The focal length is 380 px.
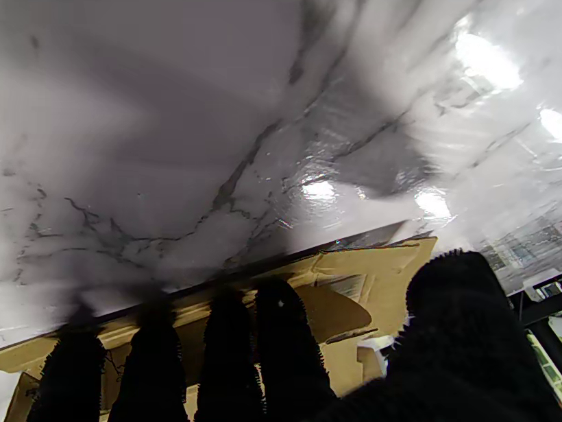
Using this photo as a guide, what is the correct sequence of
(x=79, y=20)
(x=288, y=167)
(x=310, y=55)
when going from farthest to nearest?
(x=288, y=167)
(x=310, y=55)
(x=79, y=20)

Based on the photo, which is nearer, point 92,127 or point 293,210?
point 92,127

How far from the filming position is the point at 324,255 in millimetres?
146

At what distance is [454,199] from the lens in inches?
6.78

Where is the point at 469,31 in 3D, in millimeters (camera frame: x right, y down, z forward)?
(38, -36, 83)

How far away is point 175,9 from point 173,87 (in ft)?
0.045

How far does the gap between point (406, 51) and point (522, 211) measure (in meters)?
0.195

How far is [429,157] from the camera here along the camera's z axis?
0.127 meters

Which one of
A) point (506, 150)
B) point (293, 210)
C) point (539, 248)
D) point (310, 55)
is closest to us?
point (310, 55)

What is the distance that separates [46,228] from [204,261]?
5.8 centimetres

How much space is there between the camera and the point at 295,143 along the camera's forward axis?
0.092 meters

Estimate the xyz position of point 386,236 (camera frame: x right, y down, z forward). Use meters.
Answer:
(0.044, 0.011, 0.168)

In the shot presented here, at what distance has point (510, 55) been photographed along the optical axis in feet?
0.317

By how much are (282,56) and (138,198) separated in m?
0.046

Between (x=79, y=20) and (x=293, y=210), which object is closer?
(x=79, y=20)

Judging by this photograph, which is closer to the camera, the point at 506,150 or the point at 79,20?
the point at 79,20

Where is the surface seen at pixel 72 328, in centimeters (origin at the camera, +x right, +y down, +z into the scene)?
(-7.4, 4.2, 12.4)

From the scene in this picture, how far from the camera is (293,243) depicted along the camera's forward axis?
0.484ft

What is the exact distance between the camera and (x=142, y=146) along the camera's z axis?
0.072m

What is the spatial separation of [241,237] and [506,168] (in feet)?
0.363

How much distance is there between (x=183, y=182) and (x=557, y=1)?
0.088 meters

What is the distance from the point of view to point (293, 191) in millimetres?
112

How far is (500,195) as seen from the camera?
0.633ft
